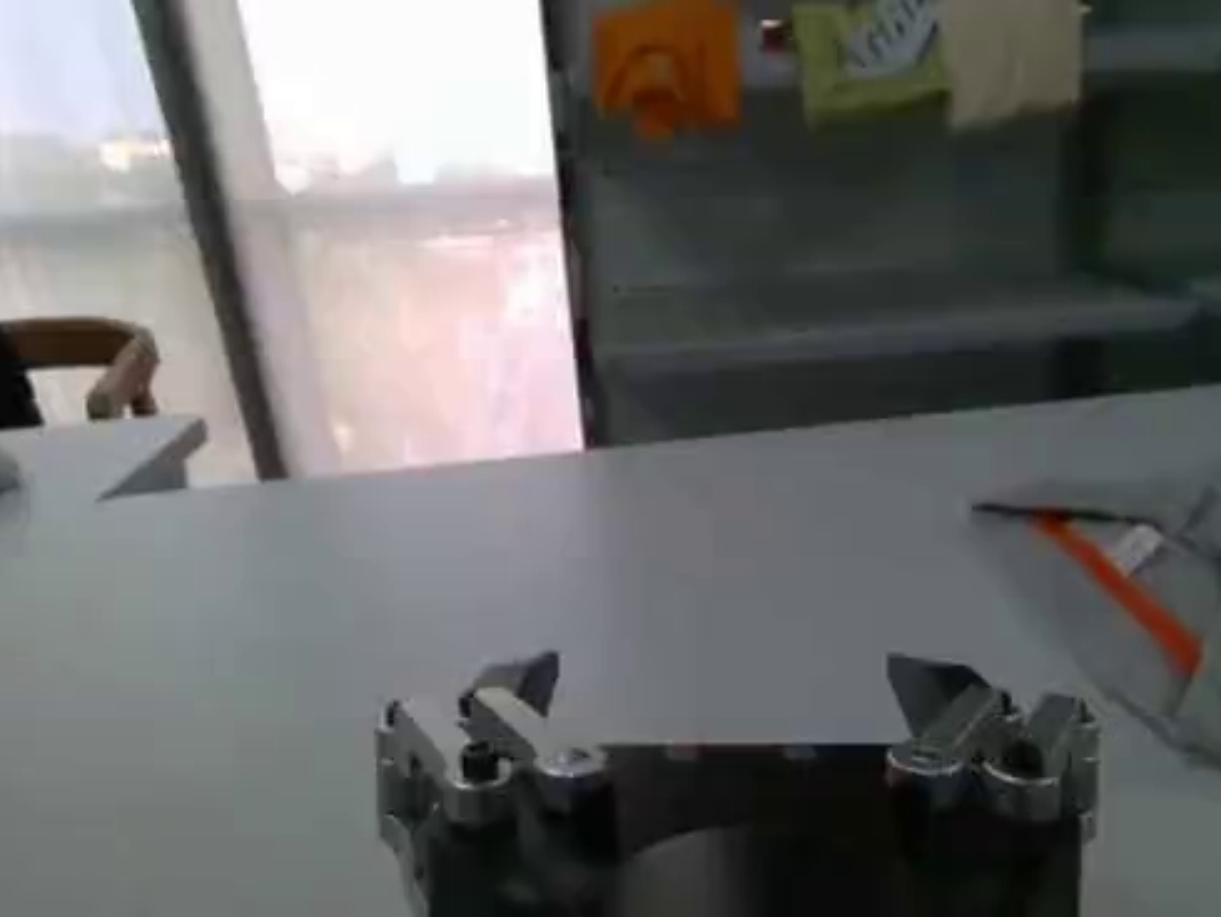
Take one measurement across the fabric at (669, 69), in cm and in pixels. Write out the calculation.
True size ≈ 17.8 cm
Endpoints: (596, 69), (738, 69)
Apparent size = 738 - 596 = 142 px
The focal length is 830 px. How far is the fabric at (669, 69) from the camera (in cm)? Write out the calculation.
Depth = focal length × true size / apparent size = 830 × 17.8 / 142 = 104.0 cm
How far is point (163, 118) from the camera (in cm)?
152.2
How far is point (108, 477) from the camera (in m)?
0.63
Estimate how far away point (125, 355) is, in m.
1.31
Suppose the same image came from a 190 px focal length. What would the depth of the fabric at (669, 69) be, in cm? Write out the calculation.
Depth = focal length × true size / apparent size = 190 × 17.8 / 142 = 23.8 cm
